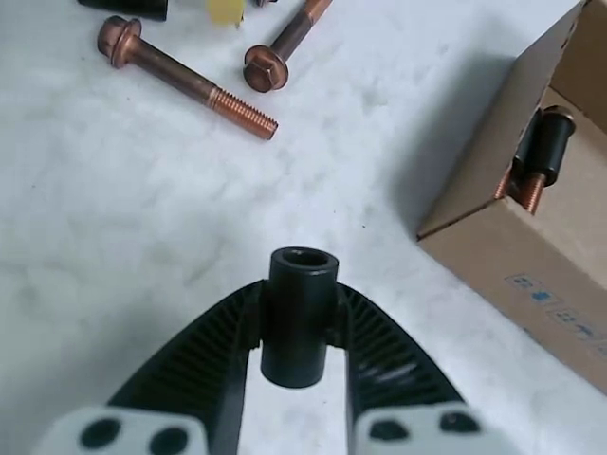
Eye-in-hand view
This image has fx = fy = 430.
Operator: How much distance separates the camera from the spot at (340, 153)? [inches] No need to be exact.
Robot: Maybe 7 in.
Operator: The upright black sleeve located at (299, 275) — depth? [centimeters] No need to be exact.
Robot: Its depth is about 11 cm.
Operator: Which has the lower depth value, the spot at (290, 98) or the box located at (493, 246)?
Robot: I'd say the box located at (493, 246).
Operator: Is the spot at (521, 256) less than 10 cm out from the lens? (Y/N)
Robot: N
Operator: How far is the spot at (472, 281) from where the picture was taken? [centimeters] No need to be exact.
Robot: 18 cm or so.
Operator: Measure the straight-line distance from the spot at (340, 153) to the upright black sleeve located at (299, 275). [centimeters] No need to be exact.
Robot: About 9 cm.
